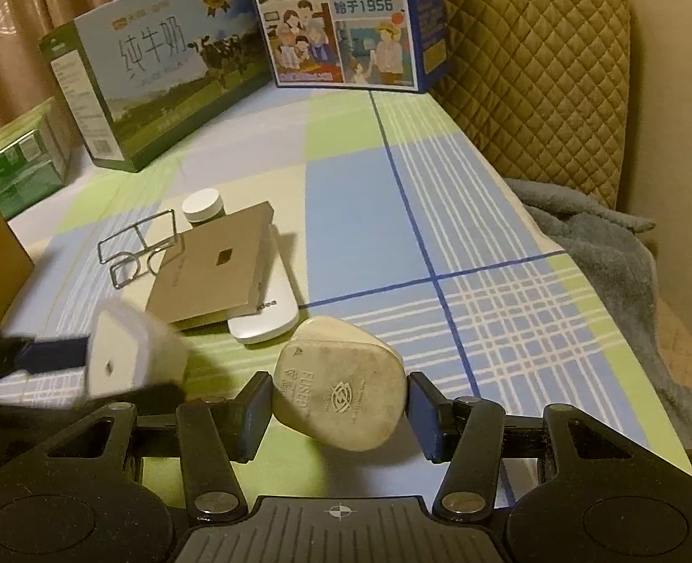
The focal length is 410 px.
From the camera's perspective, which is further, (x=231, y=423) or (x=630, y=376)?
(x=630, y=376)

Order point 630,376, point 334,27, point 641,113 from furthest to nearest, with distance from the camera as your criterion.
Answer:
1. point 641,113
2. point 334,27
3. point 630,376

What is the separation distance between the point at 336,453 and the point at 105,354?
4.99 inches

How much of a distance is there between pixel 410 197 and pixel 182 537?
11.35 inches

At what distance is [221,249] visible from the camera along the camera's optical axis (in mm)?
264

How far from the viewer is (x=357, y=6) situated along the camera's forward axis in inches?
15.92

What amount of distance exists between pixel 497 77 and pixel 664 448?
54.7 cm

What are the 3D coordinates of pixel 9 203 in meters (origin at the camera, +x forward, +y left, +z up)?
(0.437, 0.462, 0.106)

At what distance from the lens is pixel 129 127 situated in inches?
16.24

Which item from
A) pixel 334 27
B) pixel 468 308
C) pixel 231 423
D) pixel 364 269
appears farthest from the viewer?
pixel 334 27

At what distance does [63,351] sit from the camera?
19.1cm

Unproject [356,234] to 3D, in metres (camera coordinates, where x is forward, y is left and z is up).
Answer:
(0.291, -0.007, 0.032)

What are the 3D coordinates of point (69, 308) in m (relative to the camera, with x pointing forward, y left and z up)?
(0.290, 0.225, -0.023)

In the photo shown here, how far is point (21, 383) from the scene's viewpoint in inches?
9.48

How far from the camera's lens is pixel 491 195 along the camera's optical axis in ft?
0.97

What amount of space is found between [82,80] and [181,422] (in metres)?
0.46

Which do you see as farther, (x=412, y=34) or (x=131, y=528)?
(x=412, y=34)

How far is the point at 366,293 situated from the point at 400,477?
11.4 centimetres

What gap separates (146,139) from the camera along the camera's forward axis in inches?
17.24

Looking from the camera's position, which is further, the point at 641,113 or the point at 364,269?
the point at 641,113

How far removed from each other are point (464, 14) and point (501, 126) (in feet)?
0.60

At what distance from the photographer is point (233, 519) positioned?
2.17 inches

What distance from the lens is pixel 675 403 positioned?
0.41 metres
